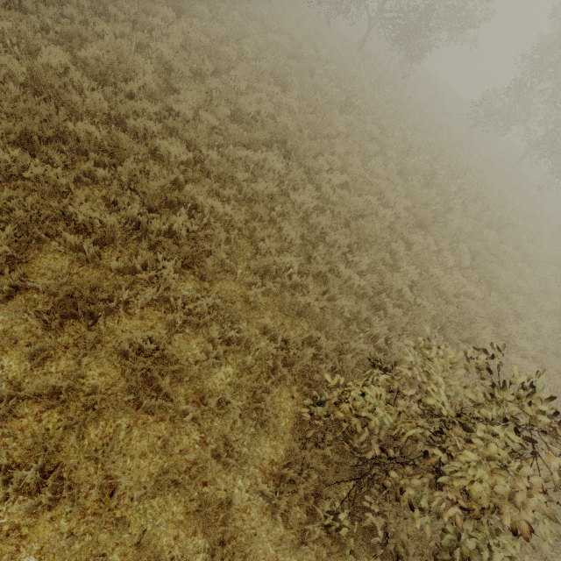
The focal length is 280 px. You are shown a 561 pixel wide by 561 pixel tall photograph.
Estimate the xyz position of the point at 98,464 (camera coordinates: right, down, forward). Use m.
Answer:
(-1.86, 1.88, 2.88)

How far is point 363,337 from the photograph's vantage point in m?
5.79

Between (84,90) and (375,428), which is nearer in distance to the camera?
(375,428)

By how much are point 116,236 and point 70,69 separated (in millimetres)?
4284

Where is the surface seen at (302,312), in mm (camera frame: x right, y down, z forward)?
(416, 595, 5215)

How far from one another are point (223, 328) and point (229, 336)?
1.13ft

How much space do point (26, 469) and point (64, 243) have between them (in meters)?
2.95

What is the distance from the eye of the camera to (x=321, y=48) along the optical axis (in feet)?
51.2

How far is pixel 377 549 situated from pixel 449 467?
1.90 m

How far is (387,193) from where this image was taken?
8.96 m

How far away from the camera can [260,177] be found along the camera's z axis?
6.61 metres

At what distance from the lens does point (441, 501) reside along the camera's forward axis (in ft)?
10.6

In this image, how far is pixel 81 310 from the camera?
3.59 meters

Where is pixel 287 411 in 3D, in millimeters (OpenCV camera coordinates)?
(100, 1998, 4277)

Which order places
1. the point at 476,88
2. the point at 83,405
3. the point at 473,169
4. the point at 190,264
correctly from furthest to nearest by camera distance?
the point at 476,88
the point at 473,169
the point at 190,264
the point at 83,405

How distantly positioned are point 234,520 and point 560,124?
26112 millimetres

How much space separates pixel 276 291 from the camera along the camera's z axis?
5.36 m

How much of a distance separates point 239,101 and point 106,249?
19.9 ft

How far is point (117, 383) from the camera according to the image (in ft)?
11.6

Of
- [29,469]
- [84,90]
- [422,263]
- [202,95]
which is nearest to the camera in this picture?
[29,469]

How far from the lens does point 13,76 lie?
5141 millimetres

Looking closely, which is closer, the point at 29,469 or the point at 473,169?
the point at 29,469

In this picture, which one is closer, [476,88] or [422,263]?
[422,263]
